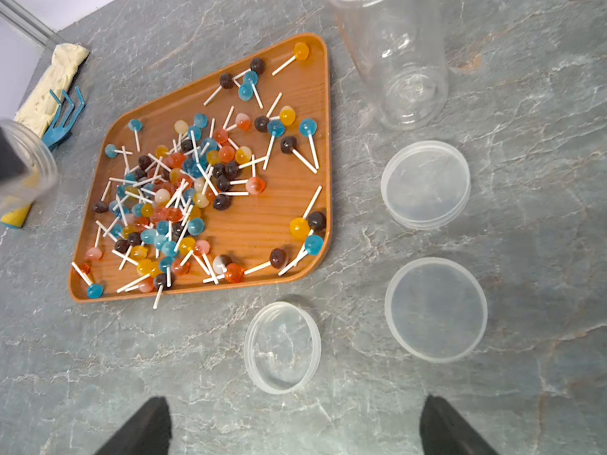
Prompt: If the candies at (173,196) were pushed sideways toward the image's middle, would it go right or left?
A. right B. left
Response: A

Prompt: Would you be wrong to say the candies at (173,196) is in neither the centre nor the left of the picture?
A. no B. yes
Response: B

